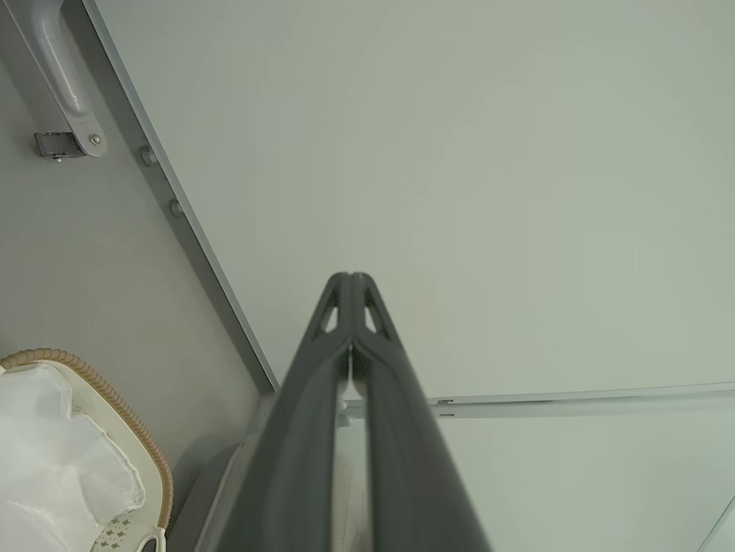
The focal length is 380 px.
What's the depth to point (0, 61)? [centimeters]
41.6
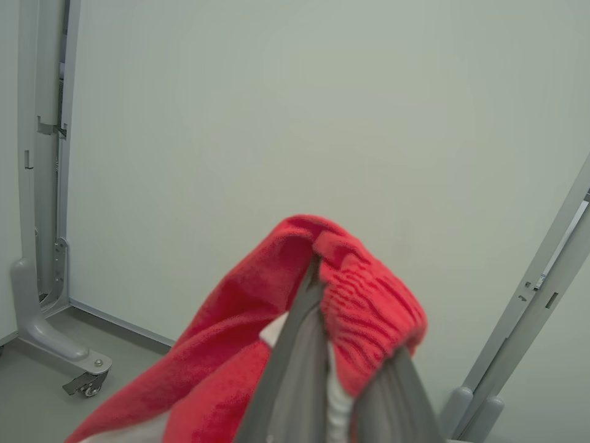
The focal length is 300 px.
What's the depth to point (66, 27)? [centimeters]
59.9
